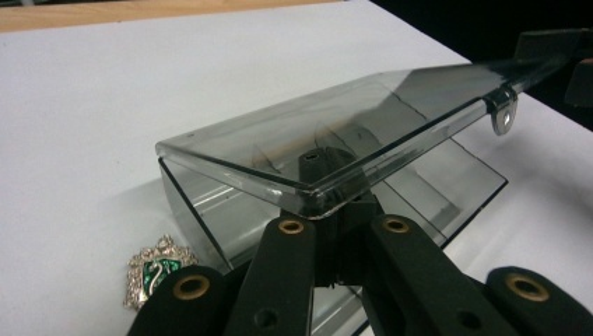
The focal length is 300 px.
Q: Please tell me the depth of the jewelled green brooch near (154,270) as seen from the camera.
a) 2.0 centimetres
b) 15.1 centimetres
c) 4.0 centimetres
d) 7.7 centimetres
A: b)
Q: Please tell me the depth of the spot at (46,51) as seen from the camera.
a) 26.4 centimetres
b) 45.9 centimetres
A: a)
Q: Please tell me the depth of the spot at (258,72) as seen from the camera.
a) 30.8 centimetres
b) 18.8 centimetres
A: a)
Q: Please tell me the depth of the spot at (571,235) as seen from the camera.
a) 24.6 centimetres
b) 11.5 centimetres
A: a)
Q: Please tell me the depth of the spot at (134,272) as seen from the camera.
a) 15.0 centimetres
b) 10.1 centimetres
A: a)
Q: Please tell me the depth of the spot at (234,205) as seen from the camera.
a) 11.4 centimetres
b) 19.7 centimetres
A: b)
